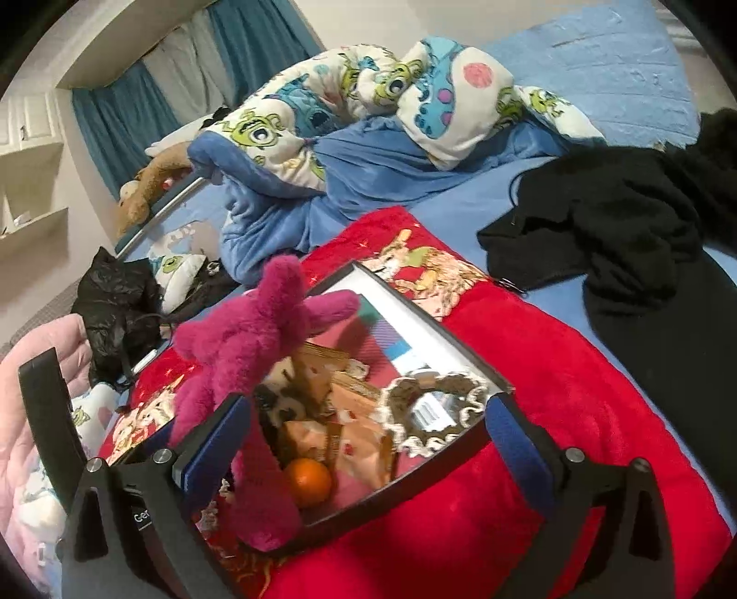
In this image, the depth of the spot at (204, 106) is roughly 1262 mm.
Measured from the camera, the closer of the spot at (342, 545) and the spot at (240, 281) is the spot at (342, 545).
The image puts the spot at (487, 253) at a depth of 354 mm.
A straight line from the spot at (204, 106) to the spot at (195, 189) would be 855 mm long.
The estimated distance from the spot at (408, 392) to the spot at (342, 545) is 123 mm.
In camera coordinates, the spot at (408, 392) has a depth of 200 mm.
